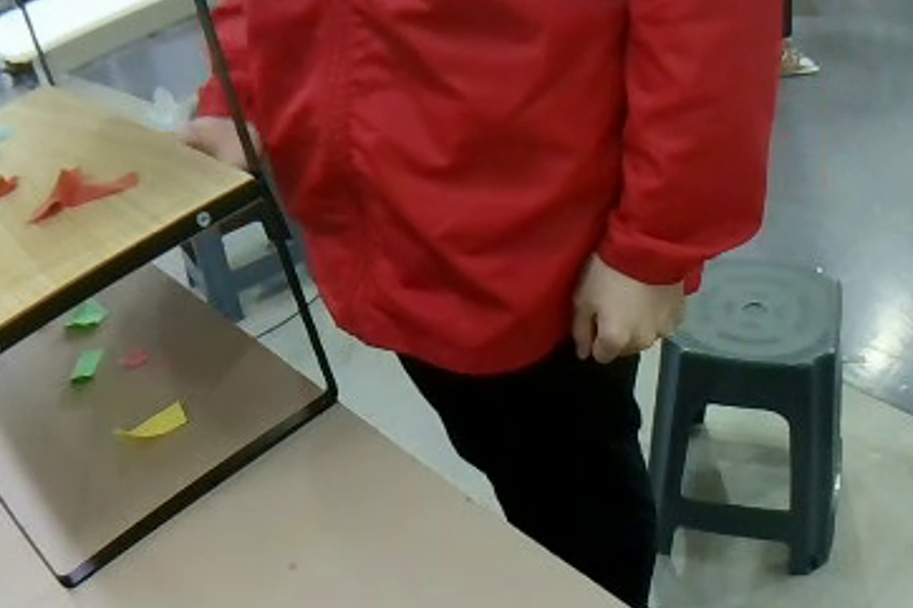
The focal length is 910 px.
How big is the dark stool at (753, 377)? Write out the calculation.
True span ≈ 43.1 cm
Edges: (738, 535), (764, 264)
Span in the image = √((764 − 738)² + (535 − 264)²) = 272 px
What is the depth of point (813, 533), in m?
1.353
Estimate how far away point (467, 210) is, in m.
0.589
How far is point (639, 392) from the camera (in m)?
1.839
